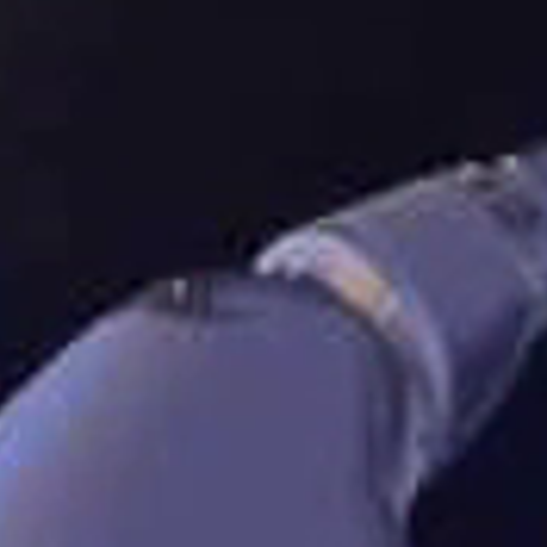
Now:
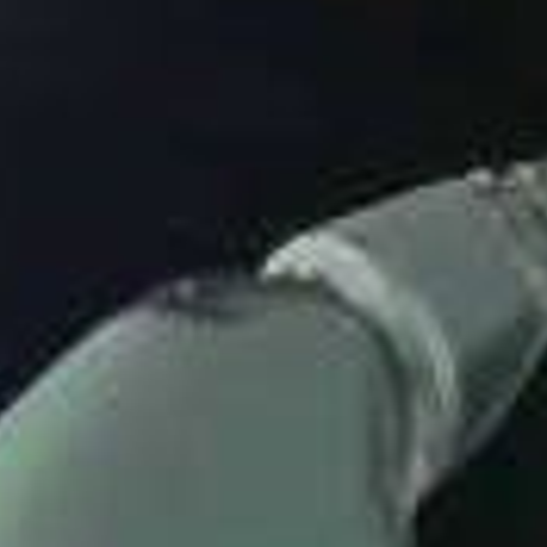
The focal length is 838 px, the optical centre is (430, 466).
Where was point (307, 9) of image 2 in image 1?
out of view
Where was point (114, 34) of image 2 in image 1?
out of view
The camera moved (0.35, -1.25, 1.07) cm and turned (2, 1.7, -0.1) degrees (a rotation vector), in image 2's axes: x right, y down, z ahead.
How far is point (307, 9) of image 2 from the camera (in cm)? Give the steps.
Same point in image 1: out of view, so can't triangulate
Depth ≈ 92.9 cm
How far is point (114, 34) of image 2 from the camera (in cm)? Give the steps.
Same point in image 1: out of view, so can't triangulate
Depth ≈ 103.4 cm
